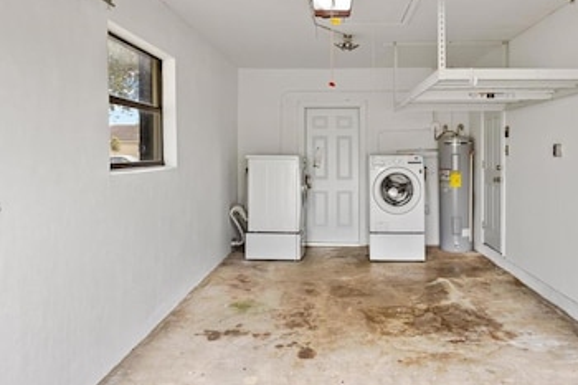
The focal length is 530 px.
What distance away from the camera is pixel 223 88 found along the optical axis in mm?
6439

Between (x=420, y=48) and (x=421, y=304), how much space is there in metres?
2.78

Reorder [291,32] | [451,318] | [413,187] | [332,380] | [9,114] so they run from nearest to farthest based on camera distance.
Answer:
[9,114]
[332,380]
[451,318]
[291,32]
[413,187]

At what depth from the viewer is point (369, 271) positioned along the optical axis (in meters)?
5.86

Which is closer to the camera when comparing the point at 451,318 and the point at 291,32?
the point at 451,318

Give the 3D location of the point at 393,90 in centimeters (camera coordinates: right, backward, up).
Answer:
(131, -659, 127)

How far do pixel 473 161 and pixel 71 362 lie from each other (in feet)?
18.4

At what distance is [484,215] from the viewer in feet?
21.4

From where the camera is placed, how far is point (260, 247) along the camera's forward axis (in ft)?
21.4

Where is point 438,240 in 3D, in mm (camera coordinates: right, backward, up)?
(2084, -7263, -669)

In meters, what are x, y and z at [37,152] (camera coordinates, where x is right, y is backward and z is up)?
(-1.15, -2.51, 0.18)

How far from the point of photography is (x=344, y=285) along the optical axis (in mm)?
5272

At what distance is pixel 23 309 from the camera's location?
7.82ft

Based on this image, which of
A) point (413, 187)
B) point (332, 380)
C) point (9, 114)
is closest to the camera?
point (9, 114)

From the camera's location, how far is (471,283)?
521 centimetres

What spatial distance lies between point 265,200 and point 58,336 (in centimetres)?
400

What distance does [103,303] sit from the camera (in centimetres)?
315

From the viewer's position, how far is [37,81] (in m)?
2.53

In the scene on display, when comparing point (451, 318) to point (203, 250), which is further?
point (203, 250)

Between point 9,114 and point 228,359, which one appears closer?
point 9,114

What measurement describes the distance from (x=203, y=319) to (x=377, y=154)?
3613 mm

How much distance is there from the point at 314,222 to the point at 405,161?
1638 millimetres

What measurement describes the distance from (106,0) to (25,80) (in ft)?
3.25
